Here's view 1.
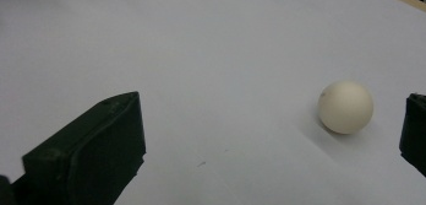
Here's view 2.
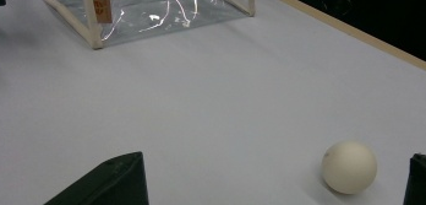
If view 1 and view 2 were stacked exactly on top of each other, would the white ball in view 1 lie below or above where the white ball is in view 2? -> above
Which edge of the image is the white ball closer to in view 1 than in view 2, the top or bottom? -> top
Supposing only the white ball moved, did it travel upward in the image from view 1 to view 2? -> no
